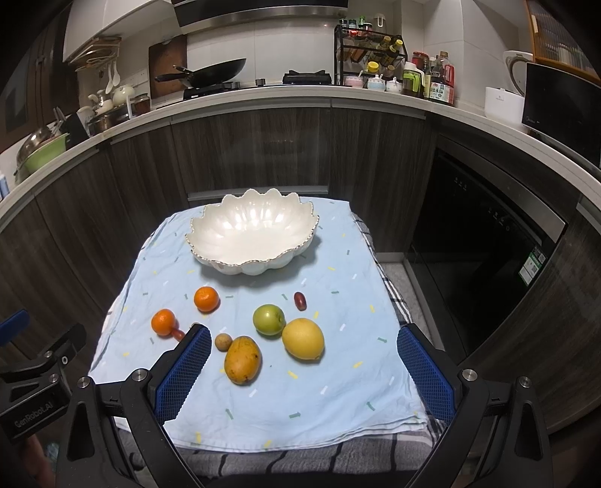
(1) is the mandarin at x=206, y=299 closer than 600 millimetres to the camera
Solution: yes
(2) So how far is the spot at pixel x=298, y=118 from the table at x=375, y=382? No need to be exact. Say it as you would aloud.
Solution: seven hundred sixty-one millimetres
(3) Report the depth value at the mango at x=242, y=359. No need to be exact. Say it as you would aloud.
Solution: two hundred seventy-seven millimetres
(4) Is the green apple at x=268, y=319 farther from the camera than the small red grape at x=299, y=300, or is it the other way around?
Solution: the small red grape
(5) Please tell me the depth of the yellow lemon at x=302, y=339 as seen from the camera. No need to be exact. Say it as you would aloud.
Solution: two hundred ninety millimetres
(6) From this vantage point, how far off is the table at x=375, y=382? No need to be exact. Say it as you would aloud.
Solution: two hundred seventy-two millimetres
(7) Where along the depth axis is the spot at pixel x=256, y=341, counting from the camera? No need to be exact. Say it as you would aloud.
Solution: three hundred thirty-four millimetres
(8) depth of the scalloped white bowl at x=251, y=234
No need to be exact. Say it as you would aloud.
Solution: five hundred thirty-five millimetres
